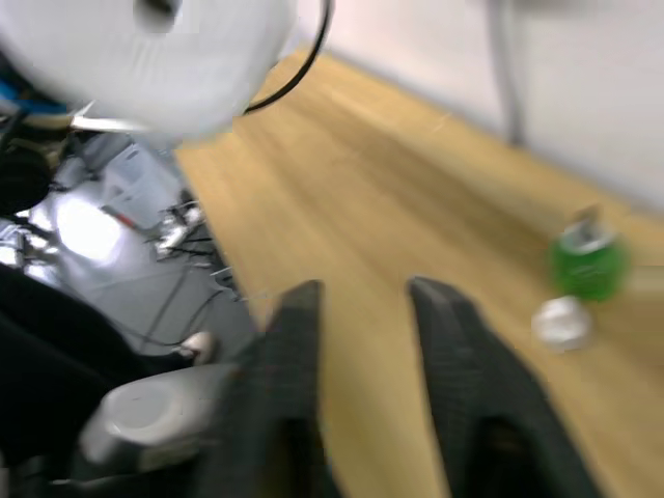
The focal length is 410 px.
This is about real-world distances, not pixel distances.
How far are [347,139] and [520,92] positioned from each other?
0.200 metres

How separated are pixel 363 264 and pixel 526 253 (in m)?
0.135

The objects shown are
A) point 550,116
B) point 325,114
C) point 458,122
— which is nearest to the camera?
point 550,116

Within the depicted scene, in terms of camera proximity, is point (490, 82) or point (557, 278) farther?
point (490, 82)

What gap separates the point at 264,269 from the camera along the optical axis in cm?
43.1

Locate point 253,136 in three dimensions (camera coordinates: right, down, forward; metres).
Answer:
(-0.109, -0.160, 0.594)

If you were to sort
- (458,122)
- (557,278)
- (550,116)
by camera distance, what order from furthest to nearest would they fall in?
(458,122) > (550,116) > (557,278)

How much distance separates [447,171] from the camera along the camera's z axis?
1.263 feet

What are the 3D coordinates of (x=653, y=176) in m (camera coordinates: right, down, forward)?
(0.231, -0.050, 0.286)

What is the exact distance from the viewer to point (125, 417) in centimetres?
38.6

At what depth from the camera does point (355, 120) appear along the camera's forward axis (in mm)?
501

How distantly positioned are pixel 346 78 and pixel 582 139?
13.34 inches

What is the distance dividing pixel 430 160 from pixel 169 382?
0.364m

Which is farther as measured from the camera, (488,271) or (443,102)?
(443,102)

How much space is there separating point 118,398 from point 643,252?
45.8cm

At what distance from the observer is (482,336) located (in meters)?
0.073

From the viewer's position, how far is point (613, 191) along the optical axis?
11.93 inches

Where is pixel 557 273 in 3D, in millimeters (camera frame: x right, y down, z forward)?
(155, 18, 274)

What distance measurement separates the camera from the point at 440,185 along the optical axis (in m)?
0.380

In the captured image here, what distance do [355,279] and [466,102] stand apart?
8.96 inches

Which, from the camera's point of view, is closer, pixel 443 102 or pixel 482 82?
pixel 482 82

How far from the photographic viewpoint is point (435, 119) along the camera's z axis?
434mm

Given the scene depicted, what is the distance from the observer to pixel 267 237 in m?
0.456
